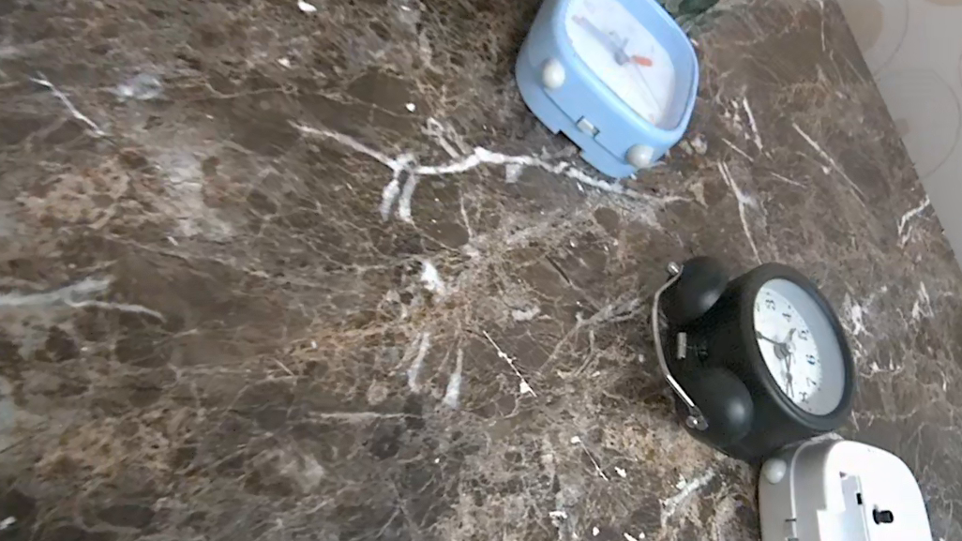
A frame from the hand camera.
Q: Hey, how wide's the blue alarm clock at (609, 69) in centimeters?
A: 9.1 centimeters
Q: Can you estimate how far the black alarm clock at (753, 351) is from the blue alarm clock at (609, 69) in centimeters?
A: 14.3 centimeters
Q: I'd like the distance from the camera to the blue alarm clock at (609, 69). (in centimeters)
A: 30.6 centimeters
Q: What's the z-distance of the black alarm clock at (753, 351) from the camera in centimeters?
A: 28.3 centimeters
